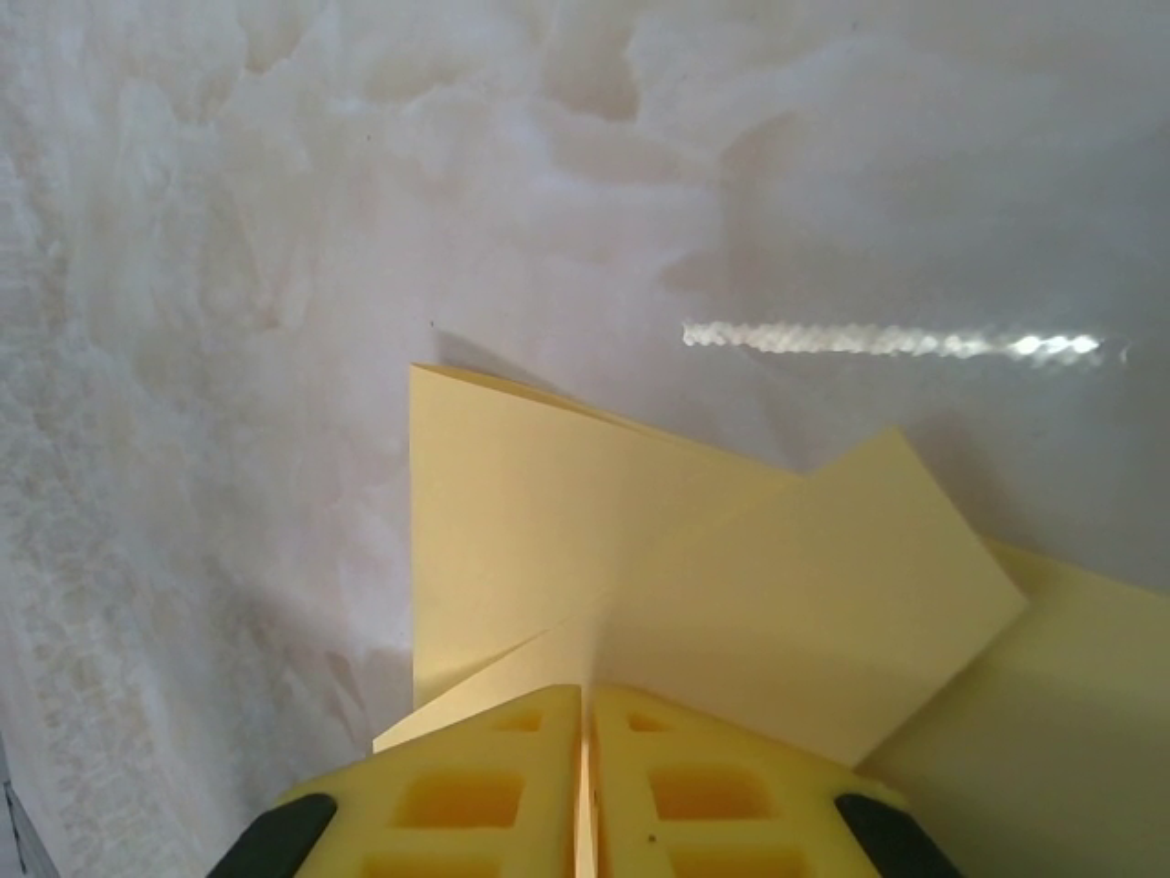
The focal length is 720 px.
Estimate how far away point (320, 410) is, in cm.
12.8
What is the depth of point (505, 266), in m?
0.092
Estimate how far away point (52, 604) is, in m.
0.310
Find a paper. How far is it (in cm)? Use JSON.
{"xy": [810, 621], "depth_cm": 7.0}
